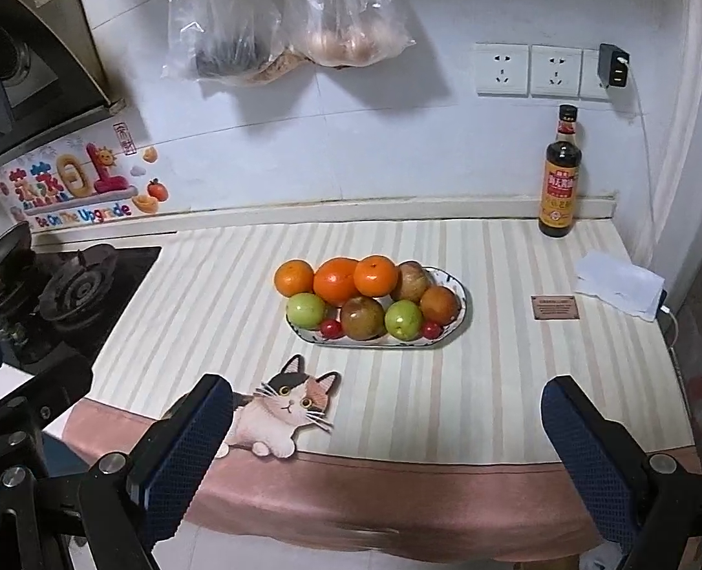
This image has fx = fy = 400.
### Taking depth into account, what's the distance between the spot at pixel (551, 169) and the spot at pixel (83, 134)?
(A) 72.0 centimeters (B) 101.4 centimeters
B

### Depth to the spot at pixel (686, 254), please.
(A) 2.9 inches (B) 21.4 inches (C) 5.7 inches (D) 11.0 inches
B

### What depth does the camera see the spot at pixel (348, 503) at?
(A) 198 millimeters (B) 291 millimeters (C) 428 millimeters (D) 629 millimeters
C

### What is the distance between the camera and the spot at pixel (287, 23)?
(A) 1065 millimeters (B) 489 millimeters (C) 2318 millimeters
B

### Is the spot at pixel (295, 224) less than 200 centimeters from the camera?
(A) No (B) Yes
B

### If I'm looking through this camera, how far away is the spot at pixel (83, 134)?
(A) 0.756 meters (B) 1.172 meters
A

